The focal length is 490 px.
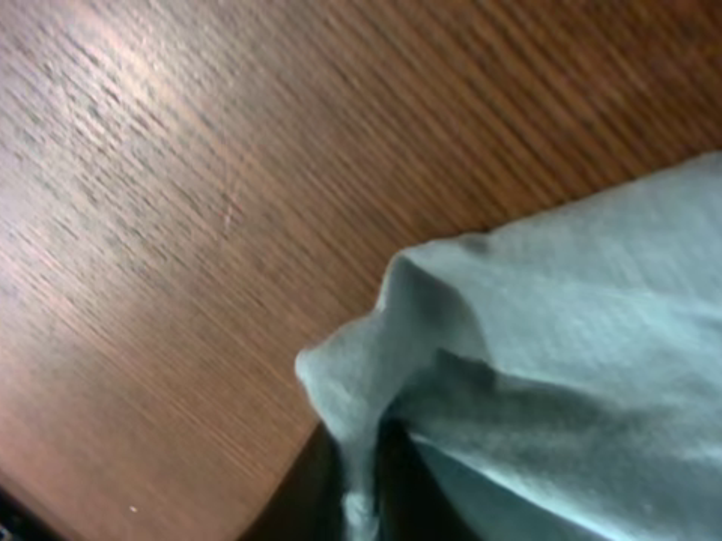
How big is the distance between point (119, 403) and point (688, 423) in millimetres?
137

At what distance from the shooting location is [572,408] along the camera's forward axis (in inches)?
3.34

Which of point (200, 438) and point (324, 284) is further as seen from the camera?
point (200, 438)

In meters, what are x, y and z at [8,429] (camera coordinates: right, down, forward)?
(-0.127, 0.057, 0.175)

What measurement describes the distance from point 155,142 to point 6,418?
0.14 m

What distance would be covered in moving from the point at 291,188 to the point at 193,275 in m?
0.03

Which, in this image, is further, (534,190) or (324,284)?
(324,284)

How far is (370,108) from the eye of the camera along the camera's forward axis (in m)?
0.07

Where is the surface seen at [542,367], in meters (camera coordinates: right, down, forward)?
(0.031, 0.017, 0.084)

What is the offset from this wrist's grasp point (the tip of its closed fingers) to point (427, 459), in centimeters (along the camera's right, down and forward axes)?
(1.4, 0.4, 0.3)

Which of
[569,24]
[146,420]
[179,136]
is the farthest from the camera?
[146,420]

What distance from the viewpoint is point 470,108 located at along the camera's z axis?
0.07 meters

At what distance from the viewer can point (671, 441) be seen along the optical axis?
81 mm

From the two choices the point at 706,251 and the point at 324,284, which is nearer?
the point at 706,251

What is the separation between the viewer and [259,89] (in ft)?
0.26

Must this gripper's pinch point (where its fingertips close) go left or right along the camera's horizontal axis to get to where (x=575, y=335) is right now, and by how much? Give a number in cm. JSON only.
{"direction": "right", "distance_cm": 3.5}

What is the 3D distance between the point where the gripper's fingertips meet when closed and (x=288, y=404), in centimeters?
2.4

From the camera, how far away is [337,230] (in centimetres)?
8.6

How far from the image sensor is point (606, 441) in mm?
85

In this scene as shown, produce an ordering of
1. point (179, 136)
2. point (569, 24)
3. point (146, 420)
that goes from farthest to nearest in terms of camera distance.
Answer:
1. point (146, 420)
2. point (179, 136)
3. point (569, 24)

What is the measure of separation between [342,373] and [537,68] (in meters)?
0.06

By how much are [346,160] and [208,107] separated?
27 mm

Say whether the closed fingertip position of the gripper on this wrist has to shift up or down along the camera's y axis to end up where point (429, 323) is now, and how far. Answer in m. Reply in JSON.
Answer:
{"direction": "up", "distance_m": 0.024}

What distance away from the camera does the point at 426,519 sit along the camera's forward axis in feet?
0.19

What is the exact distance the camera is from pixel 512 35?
0.06 meters

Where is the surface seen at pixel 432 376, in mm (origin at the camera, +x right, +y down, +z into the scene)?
(13, 20, 92)
